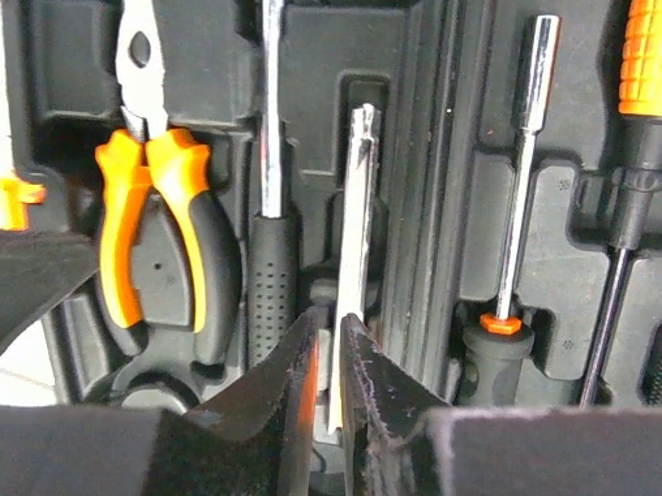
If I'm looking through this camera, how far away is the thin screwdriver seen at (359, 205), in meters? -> 0.177 meters.
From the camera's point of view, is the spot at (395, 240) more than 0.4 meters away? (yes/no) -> No.
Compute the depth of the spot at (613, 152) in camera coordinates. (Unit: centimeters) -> 16.6 centimeters.
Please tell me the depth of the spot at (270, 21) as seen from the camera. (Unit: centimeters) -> 16.7 centimeters.
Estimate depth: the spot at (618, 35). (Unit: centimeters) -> 15.7 centimeters.
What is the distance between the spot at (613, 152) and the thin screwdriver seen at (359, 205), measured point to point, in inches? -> 3.3 inches.
